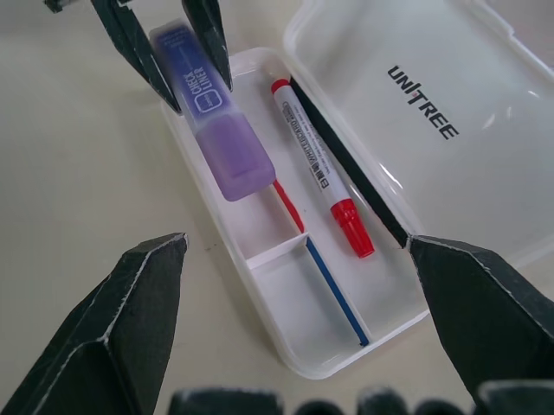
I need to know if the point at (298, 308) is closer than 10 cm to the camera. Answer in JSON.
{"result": false}

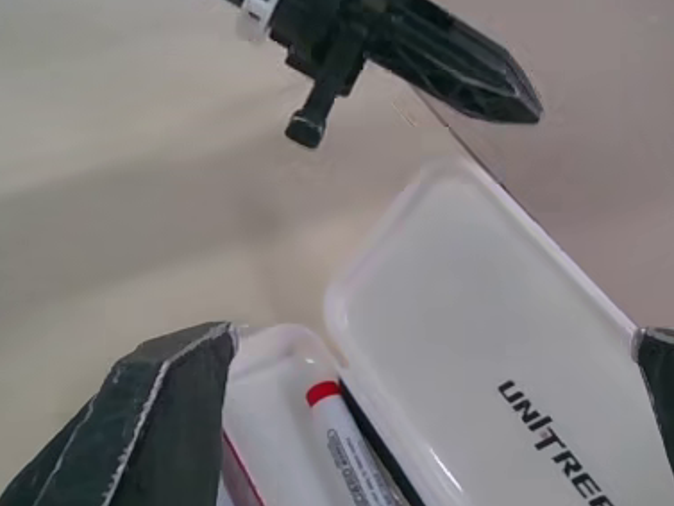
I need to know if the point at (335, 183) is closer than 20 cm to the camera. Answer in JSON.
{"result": false}

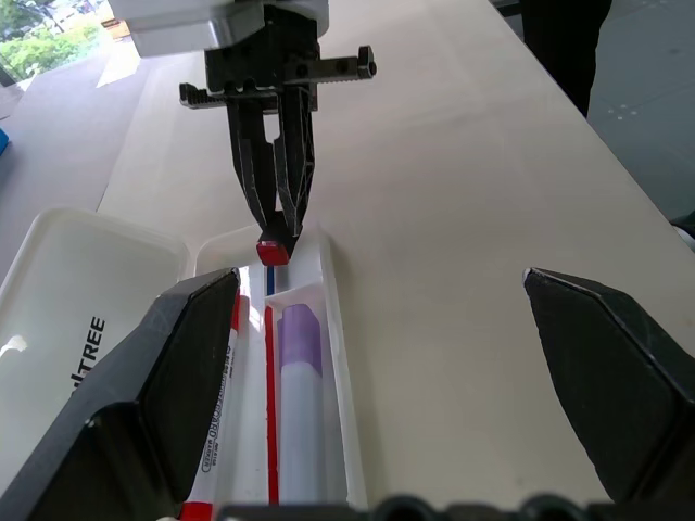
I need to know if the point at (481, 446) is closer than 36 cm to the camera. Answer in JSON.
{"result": true}

